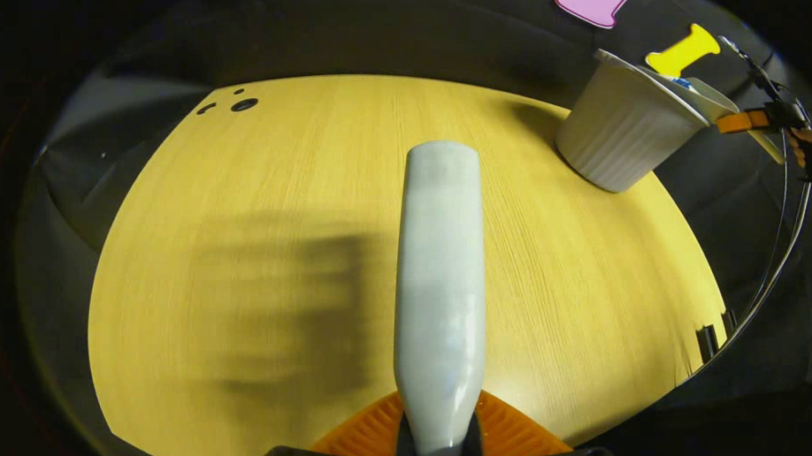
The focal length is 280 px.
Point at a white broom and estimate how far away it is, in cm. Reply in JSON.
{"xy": [440, 277], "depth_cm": 10.9}
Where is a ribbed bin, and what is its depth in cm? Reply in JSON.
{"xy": [624, 131], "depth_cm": 32.1}
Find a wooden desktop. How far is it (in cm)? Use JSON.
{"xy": [248, 207], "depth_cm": 26.0}
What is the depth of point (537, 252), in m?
0.325
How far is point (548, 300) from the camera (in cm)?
29.7
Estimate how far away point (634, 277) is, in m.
0.356
